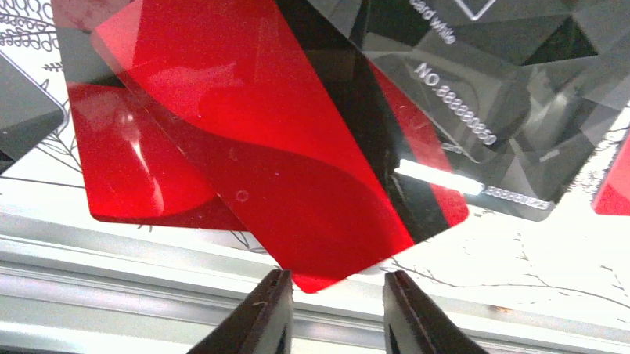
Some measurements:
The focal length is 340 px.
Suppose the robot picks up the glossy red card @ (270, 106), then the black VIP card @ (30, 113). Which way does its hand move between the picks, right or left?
Left

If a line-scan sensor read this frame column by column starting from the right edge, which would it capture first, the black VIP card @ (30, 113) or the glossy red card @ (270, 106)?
The glossy red card

